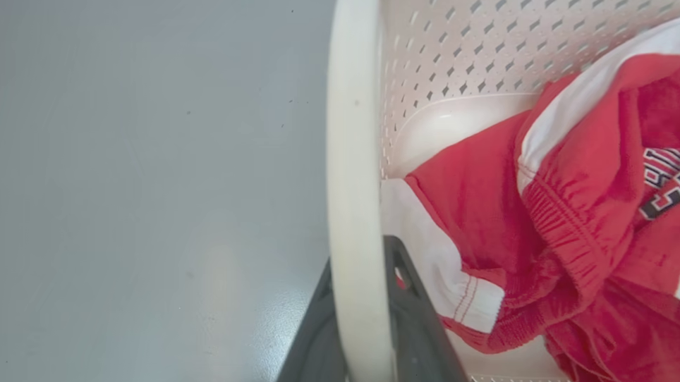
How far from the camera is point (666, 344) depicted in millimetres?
153

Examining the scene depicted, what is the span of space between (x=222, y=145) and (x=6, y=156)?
23.0cm

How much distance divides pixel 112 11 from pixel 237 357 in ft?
1.346

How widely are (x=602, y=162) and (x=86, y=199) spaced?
0.451 metres

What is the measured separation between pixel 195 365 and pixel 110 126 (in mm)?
268

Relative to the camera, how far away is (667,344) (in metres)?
0.153

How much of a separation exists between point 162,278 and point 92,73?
0.243 metres

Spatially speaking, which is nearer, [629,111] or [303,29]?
[629,111]

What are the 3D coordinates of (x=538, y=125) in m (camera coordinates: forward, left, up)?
(0.161, -0.098, 0.033)

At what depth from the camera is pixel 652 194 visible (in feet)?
0.500

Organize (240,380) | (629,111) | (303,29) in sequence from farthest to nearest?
1. (303,29)
2. (240,380)
3. (629,111)

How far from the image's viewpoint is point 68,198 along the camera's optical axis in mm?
380

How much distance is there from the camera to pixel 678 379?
150 mm

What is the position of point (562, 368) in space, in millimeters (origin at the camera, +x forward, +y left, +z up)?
(182, -127, -102)

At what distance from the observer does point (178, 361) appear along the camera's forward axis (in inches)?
13.64

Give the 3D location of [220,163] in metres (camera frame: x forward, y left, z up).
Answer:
(0.386, 0.128, 0.030)

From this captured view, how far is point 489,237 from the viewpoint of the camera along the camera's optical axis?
16.9 centimetres

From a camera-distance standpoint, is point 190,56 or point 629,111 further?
point 190,56

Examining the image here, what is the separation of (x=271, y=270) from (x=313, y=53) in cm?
24.7

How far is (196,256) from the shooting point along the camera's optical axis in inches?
14.49

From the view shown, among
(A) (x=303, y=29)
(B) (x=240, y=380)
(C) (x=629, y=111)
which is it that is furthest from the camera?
(A) (x=303, y=29)

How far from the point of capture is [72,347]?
1.154 feet
